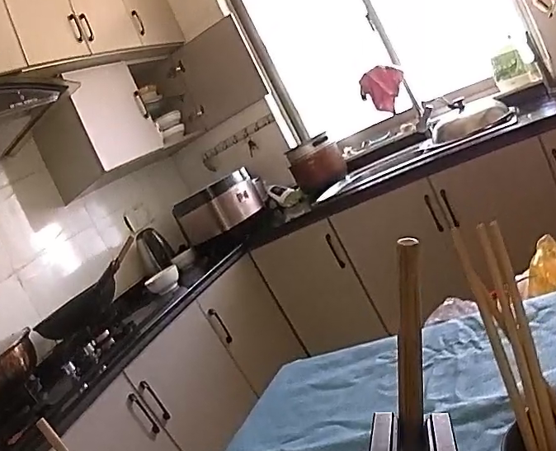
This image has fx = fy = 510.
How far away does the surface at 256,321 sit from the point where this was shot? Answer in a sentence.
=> The distance from the camera to the surface at 256,321 is 178 centimetres.
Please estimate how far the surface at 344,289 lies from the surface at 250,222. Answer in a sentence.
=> The straight-line distance between the surface at 344,289 and the surface at 250,222 is 45 centimetres.
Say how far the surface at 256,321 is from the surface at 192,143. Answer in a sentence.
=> The Euclidean distance from the surface at 256,321 to the surface at 192,143 measures 108 centimetres.
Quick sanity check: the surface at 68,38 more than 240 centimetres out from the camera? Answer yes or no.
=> no
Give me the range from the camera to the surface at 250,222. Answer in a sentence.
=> The distance between the camera and the surface at 250,222 comes out to 195 centimetres.
